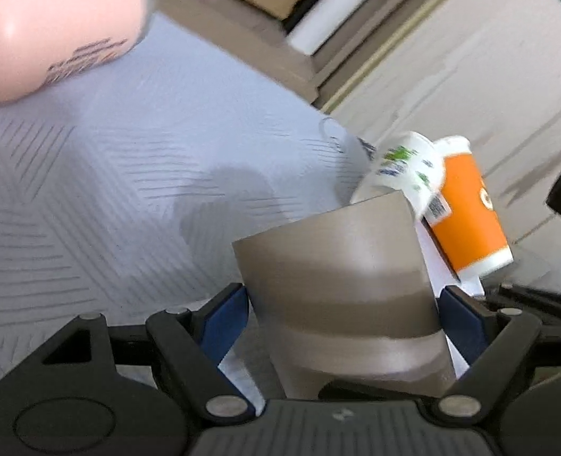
(1) What's the camera depth reading for the point at [443, 83] (centimeters)? Roughly is fine.
Solution: 60 centimetres.
(2) Nearer to camera: the point at [214, 391], or the point at [210, 71]?
Solution: The point at [214, 391].
(3) The point at [230, 374] and the point at [457, 107]: distance (centimeters)? Roughly is fine.
Solution: 64 centimetres.
